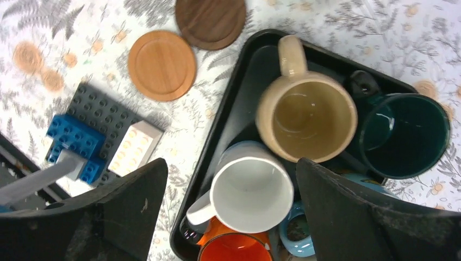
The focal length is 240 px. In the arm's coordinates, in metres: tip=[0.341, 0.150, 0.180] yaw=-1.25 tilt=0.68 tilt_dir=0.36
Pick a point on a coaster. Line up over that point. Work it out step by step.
Coaster: at (162, 63)
Where the gripper would land: (237, 121)
Error right in the image: about -0.097 m
Error up in the image: about 0.077 m
Image right, in the arm's axes = (cos(yaw), sin(yaw)) = (cos(-1.25), sin(-1.25)) = (0.315, -0.949)
Image up, in the arm's axes = (-sin(yaw), cos(yaw)) = (0.949, 0.315)
Move = error right * image right + error up * image up = -0.097 * (0.315, -0.949) + 0.077 * (0.949, 0.315) = (0.043, 0.116) m
New position = tip + move = (0.341, 0.150) + (0.043, 0.116) = (0.384, 0.266) m
Length of the move = sqrt(0.043^2 + 0.116^2) = 0.124 m
Lined up to begin with (within 0.02 m)? 0.124 >= 0.02, so no
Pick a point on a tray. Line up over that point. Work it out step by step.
Tray: at (256, 70)
Where the gripper would land: (237, 121)
Error right in the image: about 0.026 m
Error up in the image: about 0.068 m
Image right, in the arm's axes = (cos(yaw), sin(yaw)) = (cos(-1.25), sin(-1.25)) = (0.315, -0.949)
Image up, in the arm's axes = (-sin(yaw), cos(yaw)) = (0.949, 0.315)
Move = error right * image right + error up * image up = 0.026 * (0.315, -0.949) + 0.068 * (0.949, 0.315) = (0.073, -0.003) m
New position = tip + move = (0.341, 0.150) + (0.073, -0.003) = (0.414, 0.147) m
Length of the move = sqrt(0.073^2 + (-0.003)^2) = 0.073 m
Lined up to begin with (within 0.02 m)? 0.073 >= 0.02, so no
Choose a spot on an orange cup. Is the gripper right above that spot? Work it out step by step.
Orange cup: at (228, 244)
Where the gripper would land: (237, 121)
Error right in the image: about -0.012 m
Error up in the image: about -0.170 m
Image right, in the arm's axes = (cos(yaw), sin(yaw)) = (cos(-1.25), sin(-1.25)) = (0.315, -0.949)
Image up, in the arm's axes = (-sin(yaw), cos(yaw)) = (0.949, 0.315)
Move = error right * image right + error up * image up = -0.012 * (0.315, -0.949) + (-0.170) * (0.949, 0.315) = (-0.165, -0.042) m
New position = tip + move = (0.341, 0.150) + (-0.165, -0.042) = (0.176, 0.108) m
Length of the move = sqrt((-0.165)^2 + (-0.042)^2) = 0.170 m
Lined up (within 0.02 m)? 0.170 >= 0.02, so no
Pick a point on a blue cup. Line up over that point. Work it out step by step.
Blue cup: at (300, 247)
Where the gripper would land: (237, 121)
Error right in the image: about 0.070 m
Error up in the image: about -0.120 m
Image right, in the arm's axes = (cos(yaw), sin(yaw)) = (cos(-1.25), sin(-1.25)) = (0.315, -0.949)
Image up, in the arm's axes = (-sin(yaw), cos(yaw)) = (0.949, 0.315)
Move = error right * image right + error up * image up = 0.070 * (0.315, -0.949) + (-0.120) * (0.949, 0.315) = (-0.092, -0.104) m
New position = tip + move = (0.341, 0.150) + (-0.092, -0.104) = (0.249, 0.046) m
Length of the move = sqrt((-0.092)^2 + (-0.104)^2) = 0.139 m
Lined up to begin with (within 0.02 m)? 0.139 >= 0.02, so no
